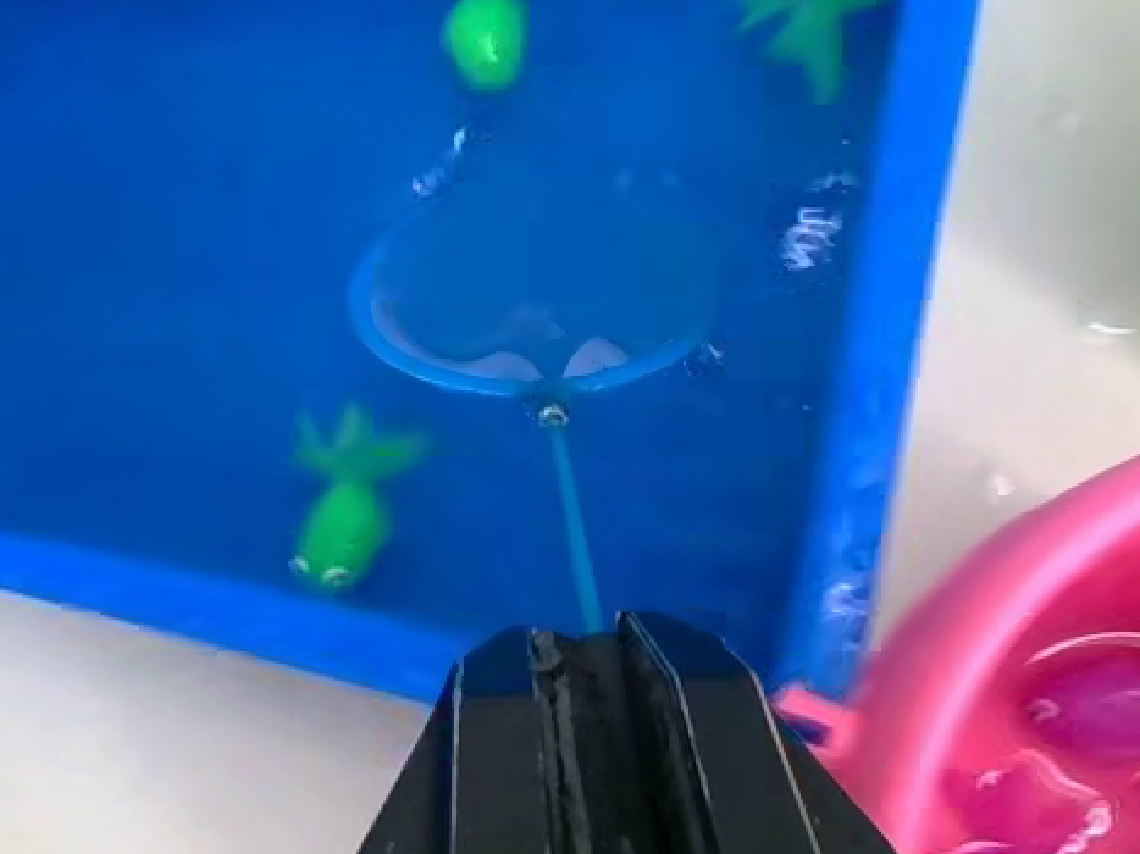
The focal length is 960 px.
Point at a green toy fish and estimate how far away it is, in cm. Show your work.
Position in the image: (347, 525)
Edges: (300, 575), (368, 421)
Apparent size = sqrt((368 - 300)**2 + (575 - 421)**2) = 168 px
Physical size ~ 3.5 cm
Depth = focal length * physical size / apparent size = 960 * 3.5 / 168 = 20.0 cm
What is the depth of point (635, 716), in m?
0.075
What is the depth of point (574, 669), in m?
0.081
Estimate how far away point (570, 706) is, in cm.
7.6
